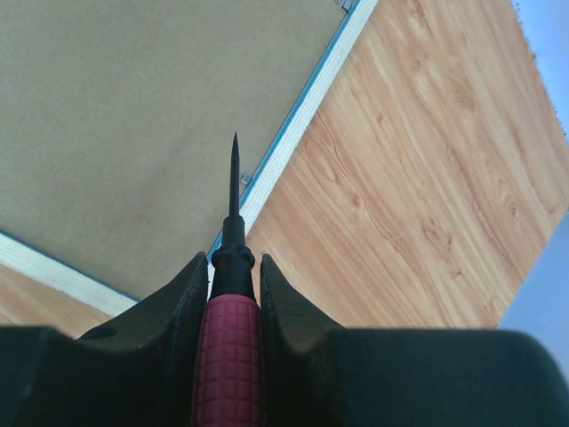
Input: Need depth of pixel (30, 58) from the camera. Answer in inches. Roughly is fine.
Output: By my estimate, pixel (30, 58) is 8in from the camera.
Input: Let me know the depth of pixel (41, 315). Answer in inches. Roughly is fine.
Output: The camera is separated from pixel (41, 315) by 9in.
Input: checking depth order, the screwdriver at (230, 356) or pixel (561, 235) nearer the camera?
Output: Of the screwdriver at (230, 356) and pixel (561, 235), the camera is closer to the screwdriver at (230, 356).
Input: Say whether pixel (375, 83) is located less than 20in from the camera that shot this.
Output: yes
